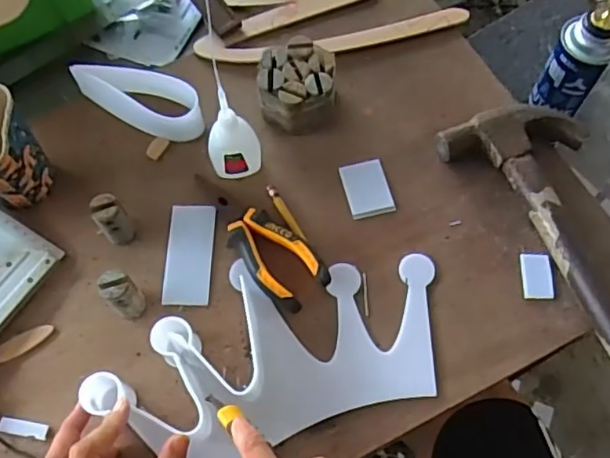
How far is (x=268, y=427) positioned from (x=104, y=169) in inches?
11.18

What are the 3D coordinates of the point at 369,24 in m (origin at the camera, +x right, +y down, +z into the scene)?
(0.068, -0.213, 0.626)

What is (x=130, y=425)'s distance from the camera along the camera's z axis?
0.46 meters

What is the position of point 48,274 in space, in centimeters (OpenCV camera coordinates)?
(-22.0, 3.9, 51.4)

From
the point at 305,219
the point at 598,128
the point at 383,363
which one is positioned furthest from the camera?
the point at 598,128

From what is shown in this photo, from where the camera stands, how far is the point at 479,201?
1.772ft

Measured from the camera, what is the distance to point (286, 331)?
0.49 meters

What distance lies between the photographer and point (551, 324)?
19.25 inches

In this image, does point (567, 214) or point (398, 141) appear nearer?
point (567, 214)

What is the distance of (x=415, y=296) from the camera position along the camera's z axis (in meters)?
0.50

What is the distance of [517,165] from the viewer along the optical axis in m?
0.52

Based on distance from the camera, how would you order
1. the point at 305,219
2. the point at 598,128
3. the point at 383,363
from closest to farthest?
the point at 383,363, the point at 305,219, the point at 598,128

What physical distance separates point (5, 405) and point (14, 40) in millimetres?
381

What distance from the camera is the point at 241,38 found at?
0.62 meters

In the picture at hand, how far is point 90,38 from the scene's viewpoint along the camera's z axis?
648 millimetres

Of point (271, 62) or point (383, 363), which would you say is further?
point (271, 62)

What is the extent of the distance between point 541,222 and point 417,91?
0.601 ft

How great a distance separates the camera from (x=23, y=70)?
2.076ft

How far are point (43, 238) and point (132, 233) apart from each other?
7.7 cm

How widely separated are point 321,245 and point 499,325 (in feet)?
0.53

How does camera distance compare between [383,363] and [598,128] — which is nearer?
[383,363]

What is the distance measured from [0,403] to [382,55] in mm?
472

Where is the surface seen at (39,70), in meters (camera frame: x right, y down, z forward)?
(-0.280, -0.167, 0.633)
